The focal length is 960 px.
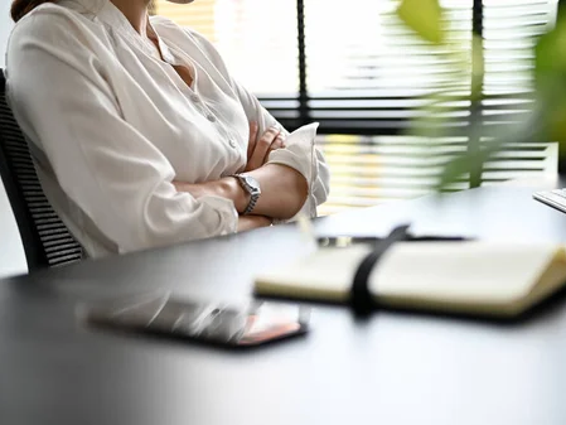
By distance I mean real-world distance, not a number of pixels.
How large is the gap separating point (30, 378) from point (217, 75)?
1.62 meters

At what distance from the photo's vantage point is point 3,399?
0.62 metres

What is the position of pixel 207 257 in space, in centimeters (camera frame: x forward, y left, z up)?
(114, 9, -5)

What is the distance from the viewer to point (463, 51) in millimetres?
305

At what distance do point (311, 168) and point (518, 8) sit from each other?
1507 millimetres

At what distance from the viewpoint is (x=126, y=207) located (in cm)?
162

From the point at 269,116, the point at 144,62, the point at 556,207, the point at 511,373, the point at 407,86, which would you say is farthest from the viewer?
the point at 269,116

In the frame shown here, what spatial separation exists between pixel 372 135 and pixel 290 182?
1428 mm

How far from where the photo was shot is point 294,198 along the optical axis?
1.97 meters

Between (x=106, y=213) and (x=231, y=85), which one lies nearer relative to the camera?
(x=106, y=213)

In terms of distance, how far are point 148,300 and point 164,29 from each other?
1442 mm

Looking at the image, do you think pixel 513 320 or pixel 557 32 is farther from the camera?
pixel 513 320

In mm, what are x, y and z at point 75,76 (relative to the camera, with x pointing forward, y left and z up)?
(1700, 370, 242)

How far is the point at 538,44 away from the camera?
0.29 meters

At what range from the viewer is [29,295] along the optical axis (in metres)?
0.95

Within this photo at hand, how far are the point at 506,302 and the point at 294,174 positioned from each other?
123cm

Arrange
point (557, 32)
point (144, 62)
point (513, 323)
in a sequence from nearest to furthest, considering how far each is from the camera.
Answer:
point (557, 32)
point (513, 323)
point (144, 62)

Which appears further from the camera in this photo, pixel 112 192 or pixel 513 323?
pixel 112 192

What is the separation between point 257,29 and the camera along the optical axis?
12.0ft

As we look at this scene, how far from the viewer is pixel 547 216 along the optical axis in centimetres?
146

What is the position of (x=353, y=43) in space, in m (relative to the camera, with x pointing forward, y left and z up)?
(3.41, -0.25, 0.60)

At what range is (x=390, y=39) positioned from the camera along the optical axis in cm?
33

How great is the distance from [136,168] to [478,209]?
0.58m
